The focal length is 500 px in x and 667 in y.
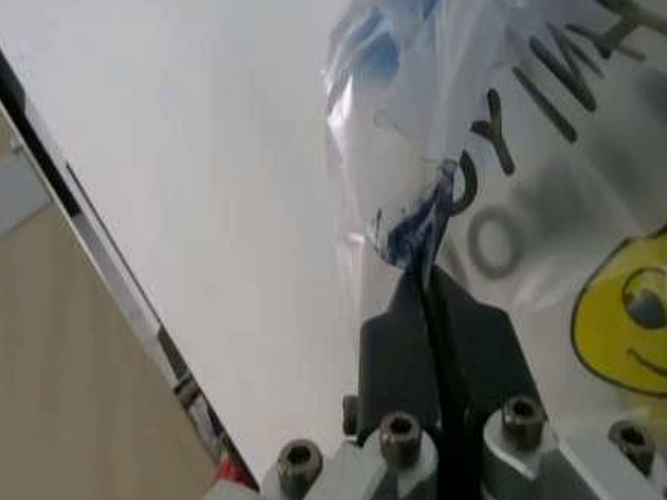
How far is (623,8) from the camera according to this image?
22.5 cm

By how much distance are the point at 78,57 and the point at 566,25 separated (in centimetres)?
66.3

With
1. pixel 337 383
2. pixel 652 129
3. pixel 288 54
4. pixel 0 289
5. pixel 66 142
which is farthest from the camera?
pixel 0 289

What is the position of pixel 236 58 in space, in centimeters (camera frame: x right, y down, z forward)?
(-9.1, -13.5, 48.9)

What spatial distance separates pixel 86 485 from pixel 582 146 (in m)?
1.97

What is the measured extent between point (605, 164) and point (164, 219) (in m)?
0.61

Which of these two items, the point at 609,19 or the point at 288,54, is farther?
the point at 288,54

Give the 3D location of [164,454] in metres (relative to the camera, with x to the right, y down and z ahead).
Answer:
(-0.652, 0.596, 1.938)

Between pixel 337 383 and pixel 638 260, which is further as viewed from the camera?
pixel 337 383

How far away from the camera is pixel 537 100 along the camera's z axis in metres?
0.25

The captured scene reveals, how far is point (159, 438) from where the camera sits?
1.94 meters

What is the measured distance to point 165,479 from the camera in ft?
6.30

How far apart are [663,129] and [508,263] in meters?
0.09

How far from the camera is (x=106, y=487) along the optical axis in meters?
1.82

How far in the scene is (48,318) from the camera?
185.9 cm

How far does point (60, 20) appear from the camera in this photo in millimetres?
698

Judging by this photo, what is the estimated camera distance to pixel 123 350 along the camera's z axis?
1.97 metres
